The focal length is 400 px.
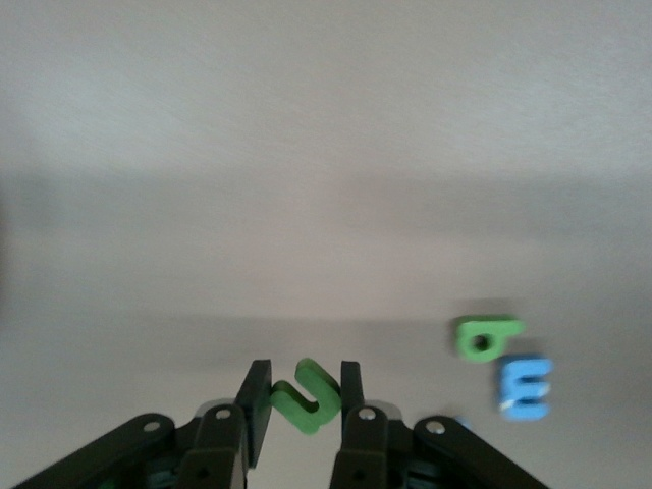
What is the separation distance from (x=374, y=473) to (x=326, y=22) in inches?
7.25

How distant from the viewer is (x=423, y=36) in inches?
7.26

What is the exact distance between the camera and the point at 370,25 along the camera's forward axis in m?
0.184

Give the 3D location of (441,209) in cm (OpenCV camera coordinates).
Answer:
(5.8, -2.0, 20.3)

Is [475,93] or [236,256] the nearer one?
[475,93]

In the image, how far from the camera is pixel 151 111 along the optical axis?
0.642 feet

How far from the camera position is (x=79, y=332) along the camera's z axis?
0.223 meters

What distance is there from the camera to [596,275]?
0.209m

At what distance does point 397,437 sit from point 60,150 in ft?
0.685

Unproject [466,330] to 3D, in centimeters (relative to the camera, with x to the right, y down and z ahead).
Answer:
(7.3, 4.3, 20.9)

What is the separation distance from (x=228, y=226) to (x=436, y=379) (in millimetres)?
144

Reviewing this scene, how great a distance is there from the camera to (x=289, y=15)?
18.4cm

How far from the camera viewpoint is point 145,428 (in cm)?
10.8

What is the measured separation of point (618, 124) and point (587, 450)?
18.6 centimetres

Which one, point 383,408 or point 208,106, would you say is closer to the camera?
point 208,106

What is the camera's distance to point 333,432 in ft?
0.767

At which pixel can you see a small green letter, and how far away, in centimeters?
(485, 338), 21.6 centimeters
